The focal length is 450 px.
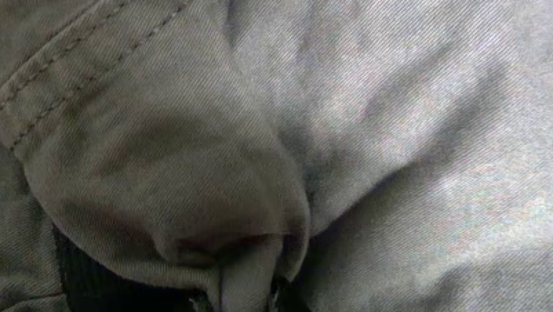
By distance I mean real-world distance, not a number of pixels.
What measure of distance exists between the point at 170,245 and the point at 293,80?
2.05 inches

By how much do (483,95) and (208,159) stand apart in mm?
81

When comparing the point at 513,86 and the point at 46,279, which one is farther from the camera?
the point at 513,86

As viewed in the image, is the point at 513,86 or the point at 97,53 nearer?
the point at 97,53

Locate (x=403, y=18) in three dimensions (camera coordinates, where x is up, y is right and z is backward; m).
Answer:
(0.039, 0.035, -0.128)

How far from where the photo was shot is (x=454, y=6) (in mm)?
132

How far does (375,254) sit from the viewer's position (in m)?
0.120

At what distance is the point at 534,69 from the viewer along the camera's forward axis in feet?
0.451

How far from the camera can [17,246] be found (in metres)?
0.100

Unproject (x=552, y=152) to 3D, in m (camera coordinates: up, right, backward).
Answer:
(0.001, 0.080, -0.137)

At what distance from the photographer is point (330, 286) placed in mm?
117

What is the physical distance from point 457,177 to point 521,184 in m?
0.021

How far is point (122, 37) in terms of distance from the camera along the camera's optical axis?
0.353 ft

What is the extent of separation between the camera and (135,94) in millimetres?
107

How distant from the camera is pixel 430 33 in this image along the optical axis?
0.130m

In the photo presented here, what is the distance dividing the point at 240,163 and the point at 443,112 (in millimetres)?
60

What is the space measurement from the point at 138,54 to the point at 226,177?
0.123 ft

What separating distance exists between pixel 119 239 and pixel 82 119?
0.030 metres

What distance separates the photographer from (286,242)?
0.367 feet

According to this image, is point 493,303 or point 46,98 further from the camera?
point 493,303

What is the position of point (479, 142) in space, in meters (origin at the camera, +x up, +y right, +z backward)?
(0.004, 0.057, -0.131)
